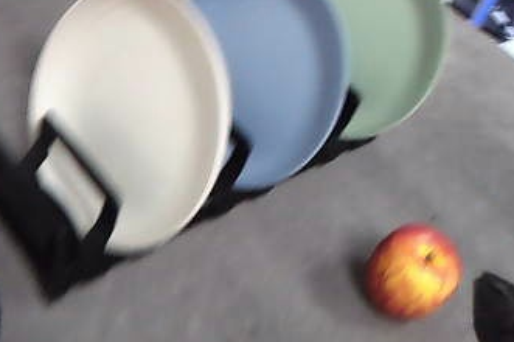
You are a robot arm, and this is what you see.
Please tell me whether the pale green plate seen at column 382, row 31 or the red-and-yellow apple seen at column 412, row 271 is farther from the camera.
The pale green plate
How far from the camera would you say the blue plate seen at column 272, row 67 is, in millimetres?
About 633 millimetres
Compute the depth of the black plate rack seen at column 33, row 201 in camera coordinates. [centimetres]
About 50.7 centimetres
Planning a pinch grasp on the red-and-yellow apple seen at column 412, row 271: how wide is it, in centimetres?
About 8.5 centimetres
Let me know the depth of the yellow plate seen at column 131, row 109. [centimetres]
About 57.1 centimetres
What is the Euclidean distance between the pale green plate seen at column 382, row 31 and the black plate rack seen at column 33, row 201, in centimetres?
About 39.1 centimetres
